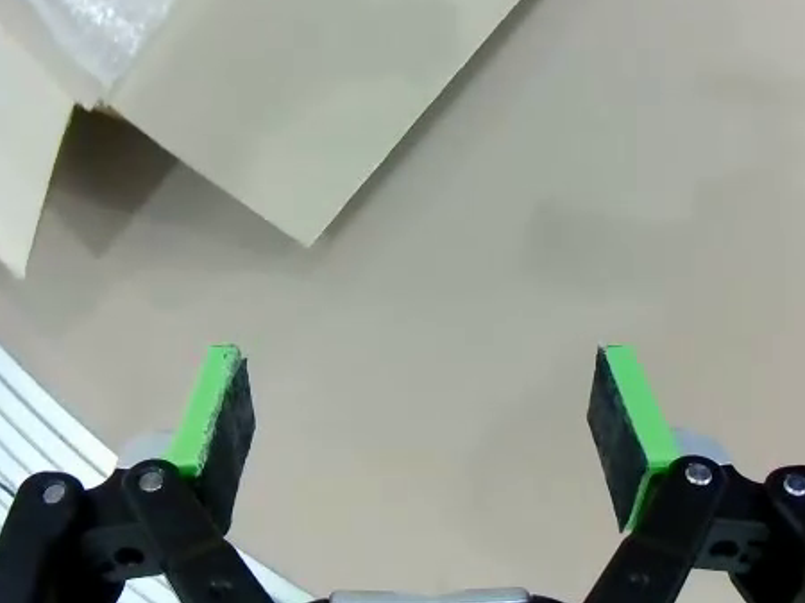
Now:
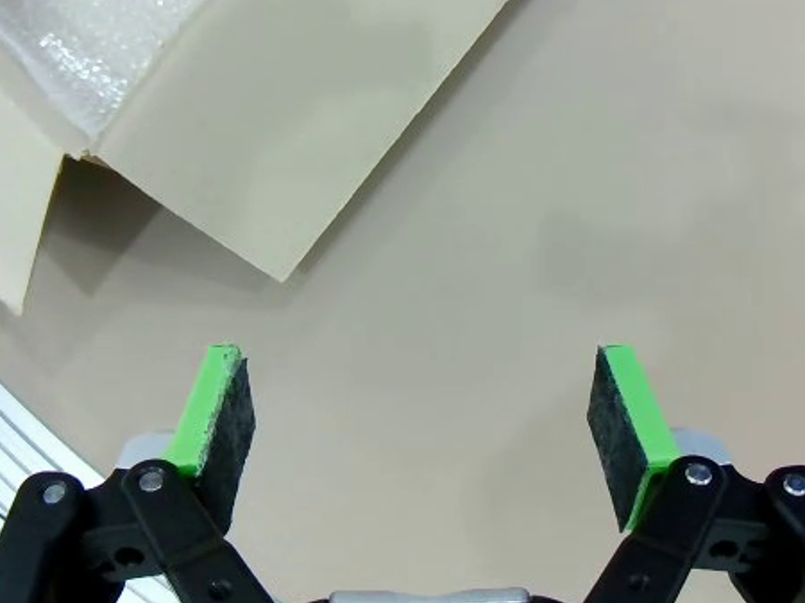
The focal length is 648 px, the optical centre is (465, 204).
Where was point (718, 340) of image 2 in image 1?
[764, 323]
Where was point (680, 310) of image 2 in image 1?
[728, 289]
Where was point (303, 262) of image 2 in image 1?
[332, 224]
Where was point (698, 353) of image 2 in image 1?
[744, 335]
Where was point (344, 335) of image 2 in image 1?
[374, 305]
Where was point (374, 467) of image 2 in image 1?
[402, 446]
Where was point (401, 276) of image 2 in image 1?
[438, 243]
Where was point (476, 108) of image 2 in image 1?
[524, 66]
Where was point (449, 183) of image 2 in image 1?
[493, 145]
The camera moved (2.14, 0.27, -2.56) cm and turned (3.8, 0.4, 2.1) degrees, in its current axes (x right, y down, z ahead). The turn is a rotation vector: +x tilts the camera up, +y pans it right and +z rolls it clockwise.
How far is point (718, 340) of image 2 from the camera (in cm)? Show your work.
Match in image 1: (764, 323)
Lens distortion: too large to triangulate
Depth ≈ 37.4 cm
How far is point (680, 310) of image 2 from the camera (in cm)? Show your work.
Match in image 1: (728, 289)
Lens distortion: too large to triangulate
Depth ≈ 37.6 cm
